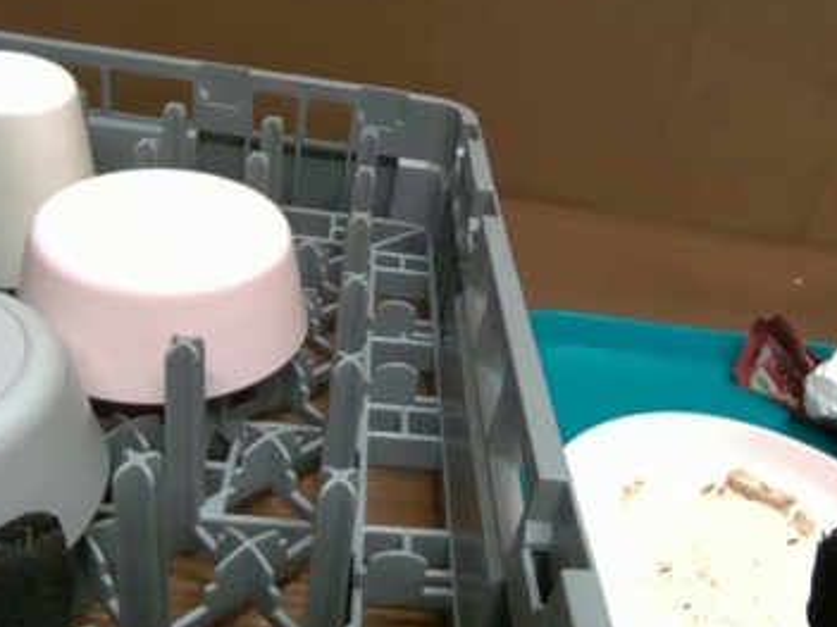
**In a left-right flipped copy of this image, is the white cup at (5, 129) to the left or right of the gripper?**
right

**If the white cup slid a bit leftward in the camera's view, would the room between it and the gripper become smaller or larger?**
larger

